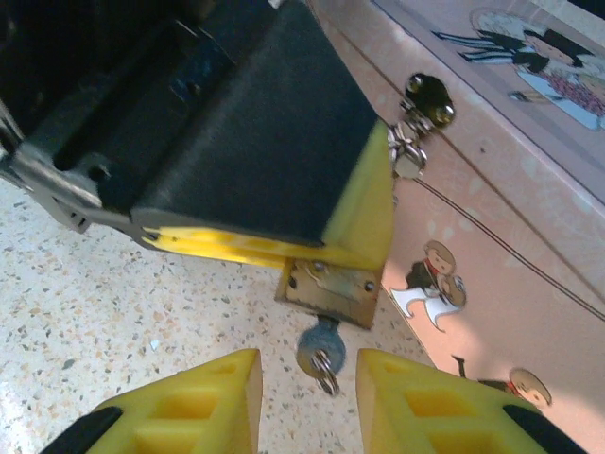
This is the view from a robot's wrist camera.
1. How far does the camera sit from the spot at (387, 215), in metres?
0.096 m
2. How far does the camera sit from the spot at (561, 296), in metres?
0.107 m
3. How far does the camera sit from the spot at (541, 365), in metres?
0.121 m
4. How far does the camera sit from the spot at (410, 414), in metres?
0.061 m
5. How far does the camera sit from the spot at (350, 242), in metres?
0.083 m
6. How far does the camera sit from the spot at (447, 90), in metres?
0.116 m
